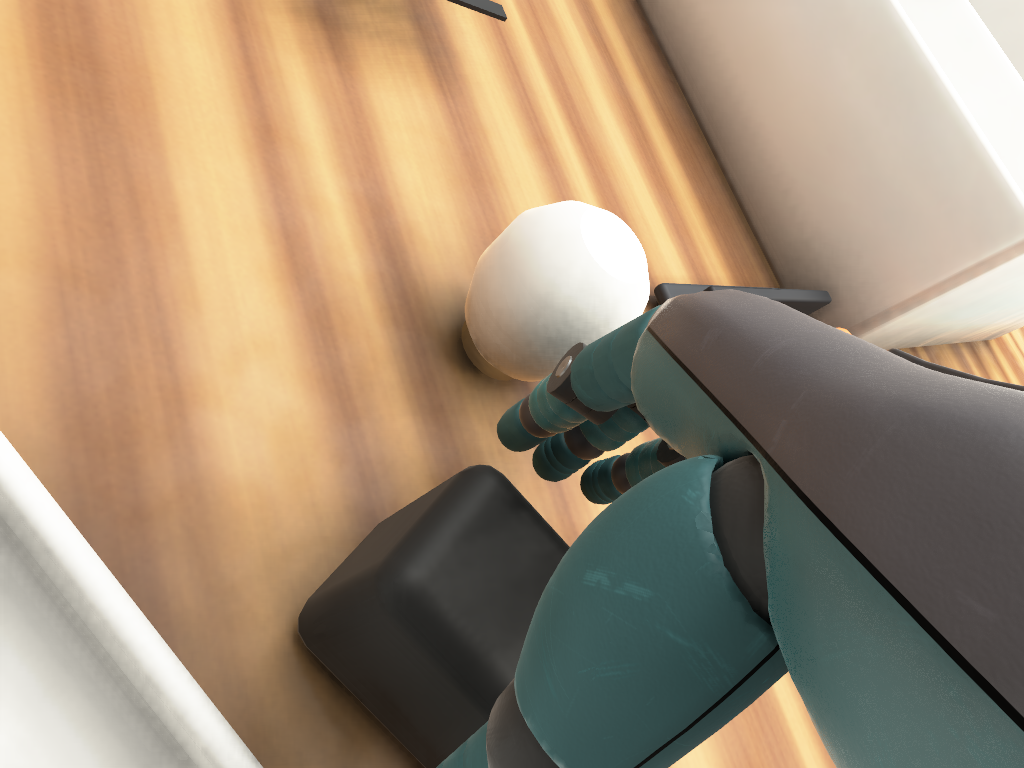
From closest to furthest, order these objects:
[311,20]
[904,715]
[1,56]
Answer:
[904,715]
[1,56]
[311,20]

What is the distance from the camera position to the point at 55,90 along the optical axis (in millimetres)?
199

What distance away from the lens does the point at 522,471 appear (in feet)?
0.790

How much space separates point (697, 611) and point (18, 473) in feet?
0.416

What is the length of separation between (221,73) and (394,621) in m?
0.206

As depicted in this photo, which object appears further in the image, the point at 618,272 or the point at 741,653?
the point at 618,272

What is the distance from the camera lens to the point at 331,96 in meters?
0.267

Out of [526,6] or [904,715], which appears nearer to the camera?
[904,715]

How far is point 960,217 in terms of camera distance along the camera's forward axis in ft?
1.152

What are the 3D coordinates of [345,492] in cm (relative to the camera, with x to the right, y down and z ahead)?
(-4.9, 3.2, 19.8)

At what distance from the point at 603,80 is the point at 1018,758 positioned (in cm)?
42.5

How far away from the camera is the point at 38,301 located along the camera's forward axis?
0.171m

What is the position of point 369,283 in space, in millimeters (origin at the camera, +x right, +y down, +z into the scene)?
(-51, -36, 237)

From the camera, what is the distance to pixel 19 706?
0.433ft

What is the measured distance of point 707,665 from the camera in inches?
3.08

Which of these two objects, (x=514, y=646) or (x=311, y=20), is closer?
(x=514, y=646)

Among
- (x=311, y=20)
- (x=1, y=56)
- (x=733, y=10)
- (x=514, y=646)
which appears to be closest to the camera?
(x=514, y=646)

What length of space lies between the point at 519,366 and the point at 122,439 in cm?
11.7

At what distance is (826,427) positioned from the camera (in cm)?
7.2

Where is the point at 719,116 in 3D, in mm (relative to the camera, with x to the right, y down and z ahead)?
(140, -181, 452)

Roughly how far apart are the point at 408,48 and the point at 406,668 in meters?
0.275

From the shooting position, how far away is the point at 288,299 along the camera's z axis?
0.215 meters

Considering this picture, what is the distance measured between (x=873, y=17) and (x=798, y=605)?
423 mm
